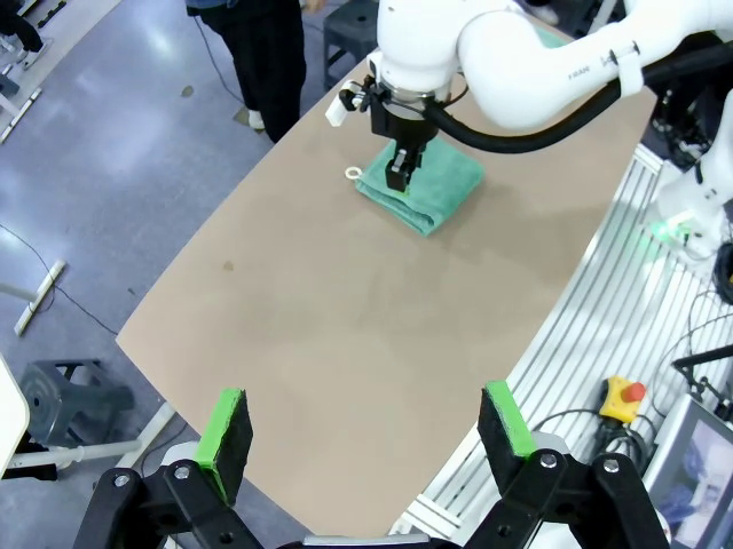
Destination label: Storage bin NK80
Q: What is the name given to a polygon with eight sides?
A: An octagon
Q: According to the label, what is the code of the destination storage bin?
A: NK80
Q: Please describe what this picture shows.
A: A white robotic arm reaches over a folded green cloth on a brown work surface, with a black gripper with green-tipped fingers in the foreground.
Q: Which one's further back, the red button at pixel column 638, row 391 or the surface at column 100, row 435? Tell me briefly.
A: The surface at column 100, row 435, it's more distant.
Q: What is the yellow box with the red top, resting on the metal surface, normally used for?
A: It is normally used to stop a machine quickly in an emergency.
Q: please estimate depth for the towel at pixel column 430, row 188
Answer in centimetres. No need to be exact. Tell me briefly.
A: Close to 73 cm.
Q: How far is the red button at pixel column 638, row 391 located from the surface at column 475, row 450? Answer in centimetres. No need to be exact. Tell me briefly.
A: Roughly 34 cm in a straight line.
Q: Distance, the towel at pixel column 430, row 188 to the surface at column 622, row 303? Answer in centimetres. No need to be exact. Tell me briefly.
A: It's about 50 cm.
